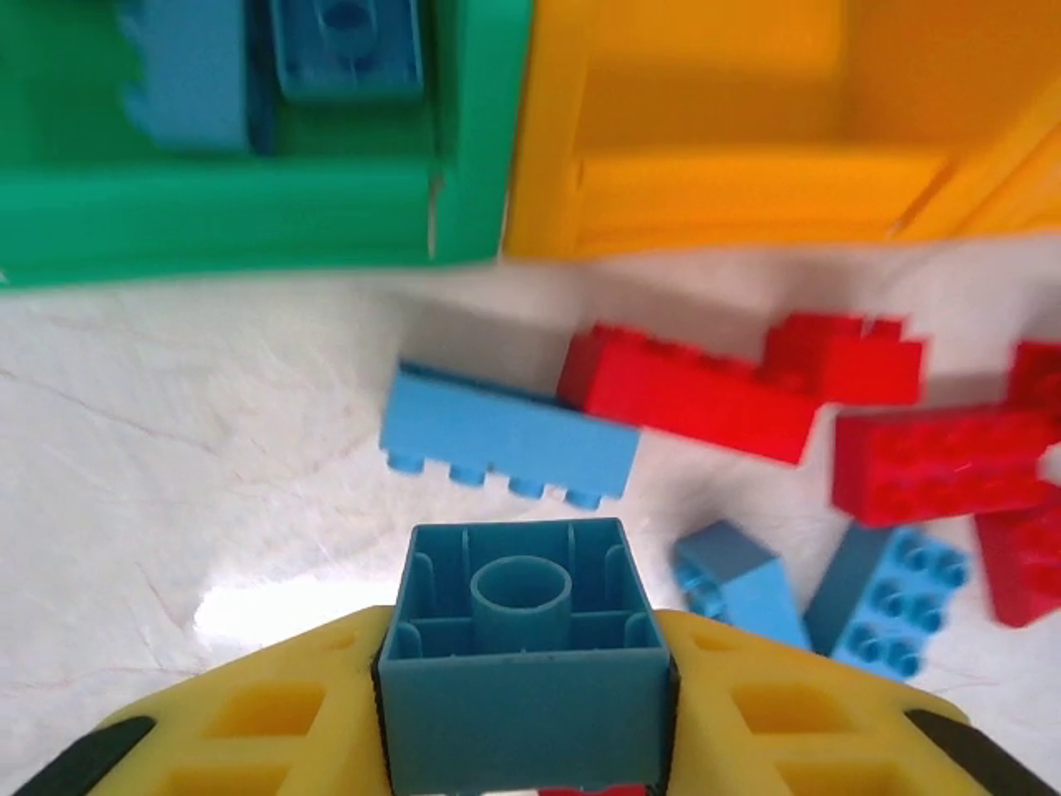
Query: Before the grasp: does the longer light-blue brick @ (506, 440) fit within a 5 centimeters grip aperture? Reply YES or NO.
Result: YES
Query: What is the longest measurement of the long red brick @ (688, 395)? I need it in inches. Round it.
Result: Around 3 inches long.
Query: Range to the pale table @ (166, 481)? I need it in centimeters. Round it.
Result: The pale table @ (166, 481) sits about 18 centimeters away.
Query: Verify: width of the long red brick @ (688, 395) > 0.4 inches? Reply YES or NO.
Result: YES
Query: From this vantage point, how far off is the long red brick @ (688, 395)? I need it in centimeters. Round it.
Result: About 17 centimeters from the camera.
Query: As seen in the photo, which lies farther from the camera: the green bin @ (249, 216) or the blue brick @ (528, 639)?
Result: I think the green bin.
